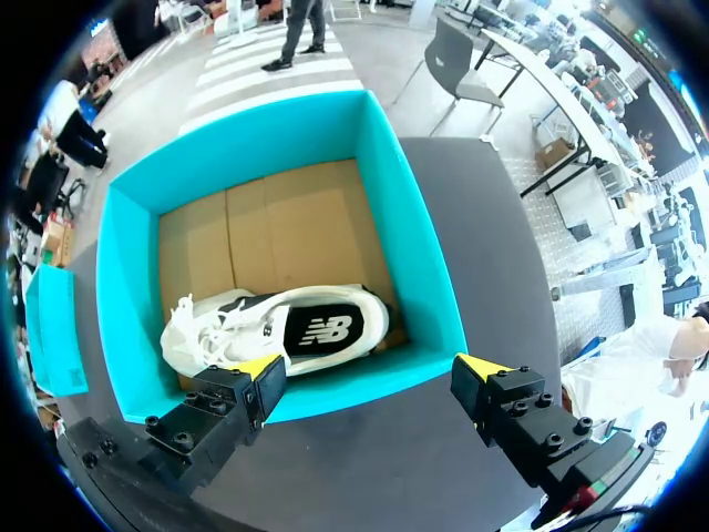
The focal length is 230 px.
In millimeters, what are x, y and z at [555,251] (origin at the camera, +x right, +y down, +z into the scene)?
(1394, -163, 1344)

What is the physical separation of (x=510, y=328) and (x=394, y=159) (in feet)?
1.05

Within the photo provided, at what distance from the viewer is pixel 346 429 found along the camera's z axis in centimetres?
26.9

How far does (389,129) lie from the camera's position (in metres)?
0.20

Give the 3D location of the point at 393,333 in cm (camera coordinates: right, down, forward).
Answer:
(3.1, 7.9, 29.9)

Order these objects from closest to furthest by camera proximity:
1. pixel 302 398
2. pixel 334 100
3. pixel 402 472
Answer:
pixel 302 398, pixel 334 100, pixel 402 472

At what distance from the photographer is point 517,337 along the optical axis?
0.34 m

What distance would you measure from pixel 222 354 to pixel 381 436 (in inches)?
9.47

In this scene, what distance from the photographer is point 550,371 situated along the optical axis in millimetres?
337

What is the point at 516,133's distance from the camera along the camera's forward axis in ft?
5.05

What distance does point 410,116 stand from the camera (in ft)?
4.47

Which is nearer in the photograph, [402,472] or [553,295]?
[402,472]

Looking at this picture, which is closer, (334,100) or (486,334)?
(334,100)

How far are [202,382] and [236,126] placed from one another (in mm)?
261

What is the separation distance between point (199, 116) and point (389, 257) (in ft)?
6.53

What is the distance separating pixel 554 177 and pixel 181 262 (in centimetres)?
226.3

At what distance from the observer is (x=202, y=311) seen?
0.21 meters

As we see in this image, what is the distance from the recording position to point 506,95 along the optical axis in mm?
1688

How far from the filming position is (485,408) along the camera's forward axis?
69 mm

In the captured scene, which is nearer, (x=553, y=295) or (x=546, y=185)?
(x=553, y=295)

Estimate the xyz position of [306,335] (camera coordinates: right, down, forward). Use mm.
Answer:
(-71, 70, 248)

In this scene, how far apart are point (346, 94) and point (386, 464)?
0.50 metres

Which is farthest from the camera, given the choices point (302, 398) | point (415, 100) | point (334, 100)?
point (415, 100)
